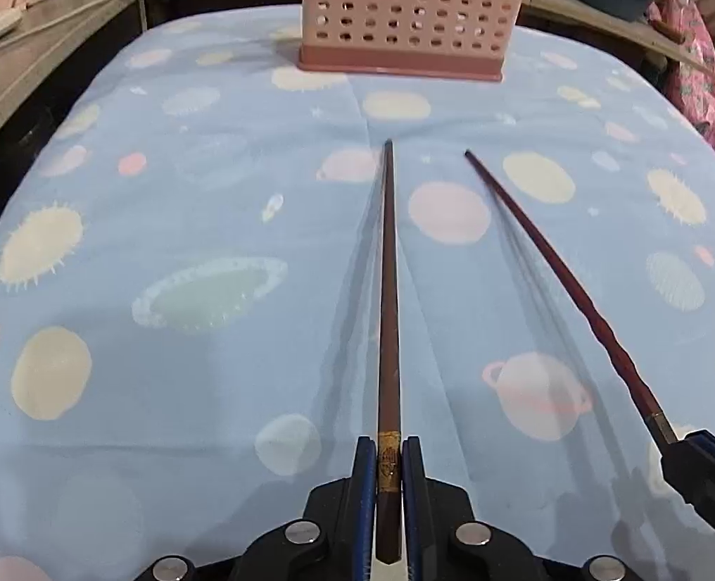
(1) Tell me which of point (150,88) and point (295,167) sits nearer to the lens.
Solution: point (295,167)
(2) I'd like to know which is nearer the camera: point (127,94) or point (205,529).
Solution: point (205,529)
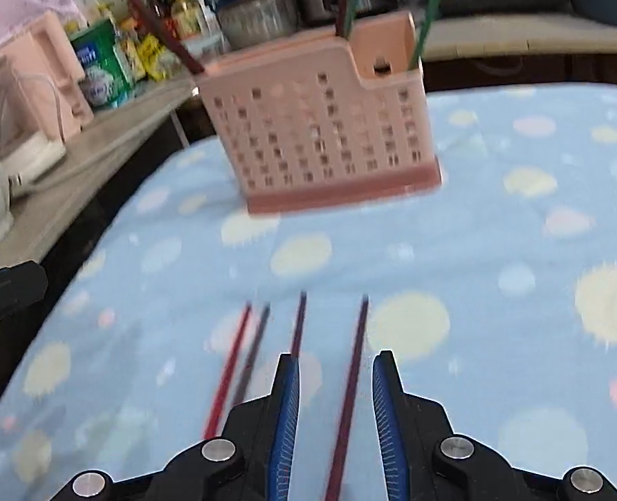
(3) Tell me which of point (363,251) and point (151,392) sits nearer to the lens.
Solution: point (151,392)
(4) I'd like to know which is nearer the camera: point (348,99) or point (184,171).
Solution: point (348,99)
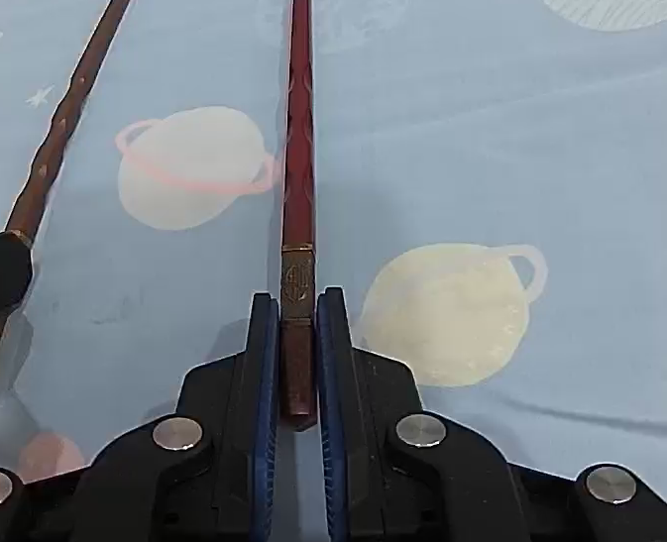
(5) Tell me which of point (161,20) and point (440,118) sits nearer to the lens.
Solution: point (440,118)
(6) I'd like to know which is nearer the camera: point (156,533) or point (516,324).
Solution: point (156,533)
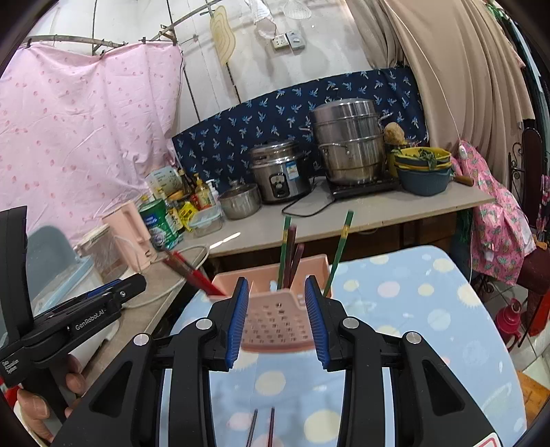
(7) Tell me which of point (188,75) and point (95,198) sits nearer to the lens.
Solution: point (95,198)
(8) I'd like to know which is nearer the camera: point (268,338) or point (310,381).
Solution: point (310,381)
